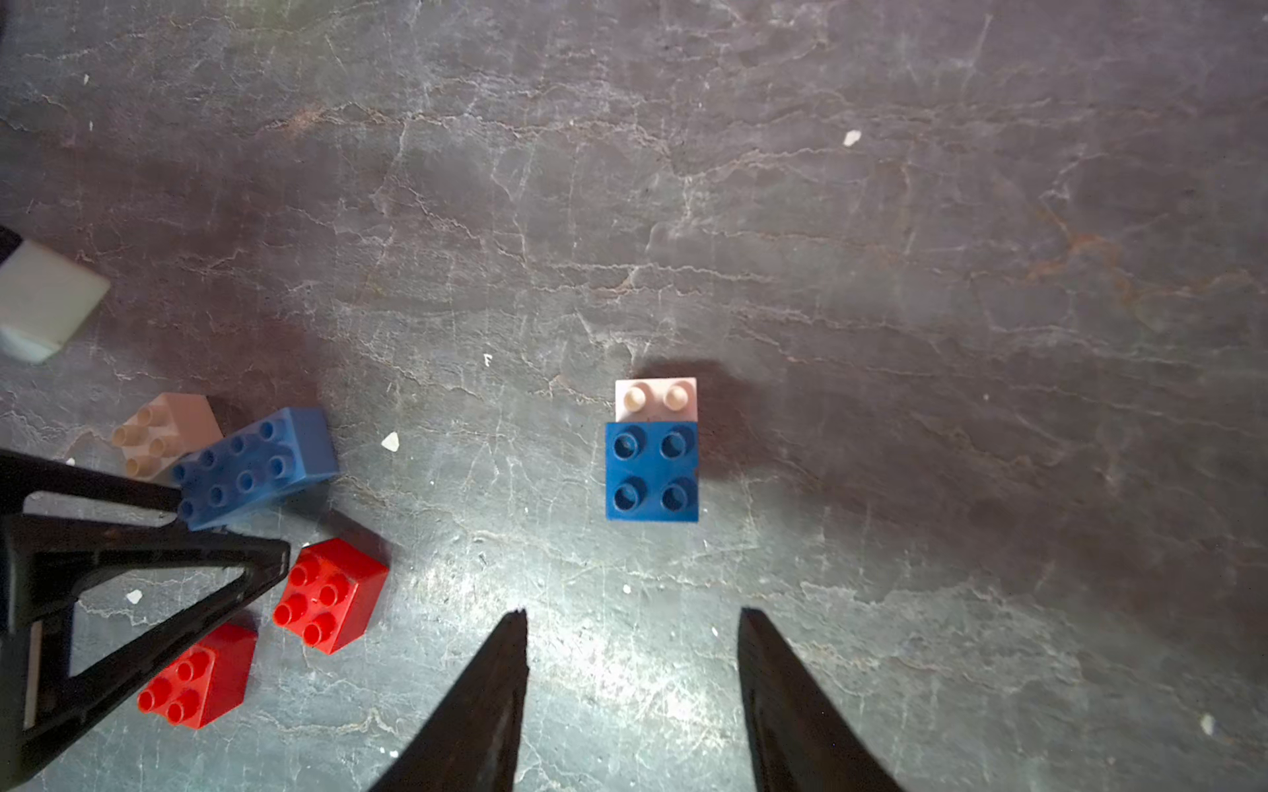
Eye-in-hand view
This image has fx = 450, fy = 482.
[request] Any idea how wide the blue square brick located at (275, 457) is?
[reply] around 0.034 meters
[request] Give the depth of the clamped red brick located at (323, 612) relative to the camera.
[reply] around 0.190 meters
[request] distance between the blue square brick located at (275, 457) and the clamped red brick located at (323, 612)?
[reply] around 0.066 meters
